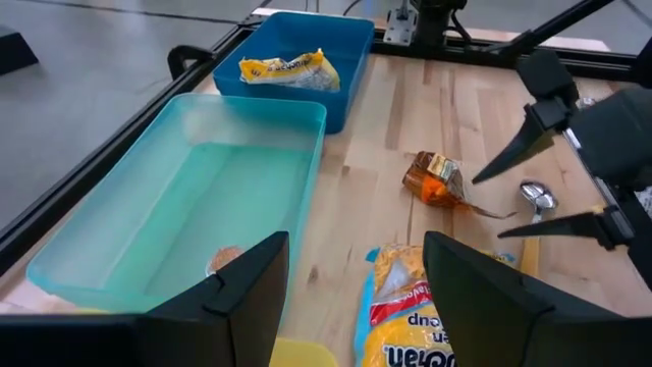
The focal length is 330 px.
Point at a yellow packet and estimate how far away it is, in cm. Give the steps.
Location: (309, 71)
Edge pixels: (240, 69), (334, 69)
Size in the image = 334 - 240 = 94 px
Actual size ~ 12.1 cm
Distance from the camera = focal length * actual size / size in the image = 330 * 12.1 / 94 = 42.5 cm
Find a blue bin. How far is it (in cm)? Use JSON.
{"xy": [292, 34], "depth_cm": 61.4}
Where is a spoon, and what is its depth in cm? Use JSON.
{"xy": [535, 190], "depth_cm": 37.2}
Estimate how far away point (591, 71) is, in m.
0.56
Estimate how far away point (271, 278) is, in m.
0.08
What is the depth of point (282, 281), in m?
0.09
